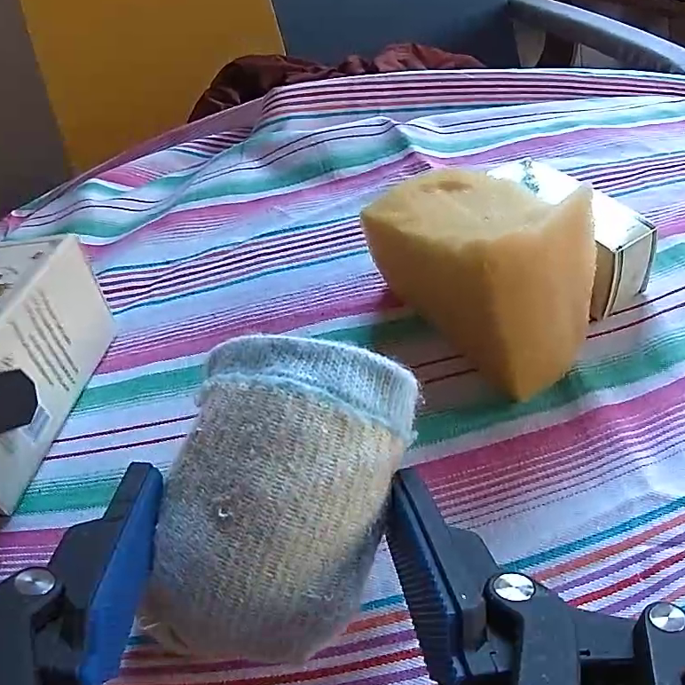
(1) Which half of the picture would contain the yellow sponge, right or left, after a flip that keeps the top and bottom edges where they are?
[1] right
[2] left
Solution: [2]
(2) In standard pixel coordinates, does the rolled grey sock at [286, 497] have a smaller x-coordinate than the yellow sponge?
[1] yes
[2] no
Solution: [1]
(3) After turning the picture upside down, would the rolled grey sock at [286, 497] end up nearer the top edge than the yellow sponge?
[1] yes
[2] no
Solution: [1]
